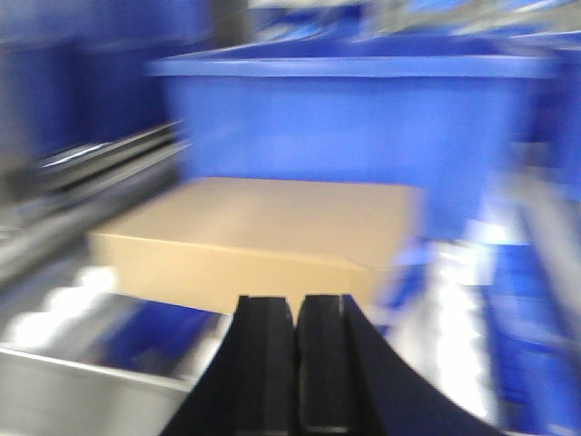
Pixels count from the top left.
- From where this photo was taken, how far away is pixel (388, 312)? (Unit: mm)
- 328mm.
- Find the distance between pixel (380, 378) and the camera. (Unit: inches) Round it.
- 3in.
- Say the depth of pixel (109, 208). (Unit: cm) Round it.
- 51cm.
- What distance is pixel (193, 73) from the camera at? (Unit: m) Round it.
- 0.45m.
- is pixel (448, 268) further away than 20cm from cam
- Yes.
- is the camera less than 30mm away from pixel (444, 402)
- No.
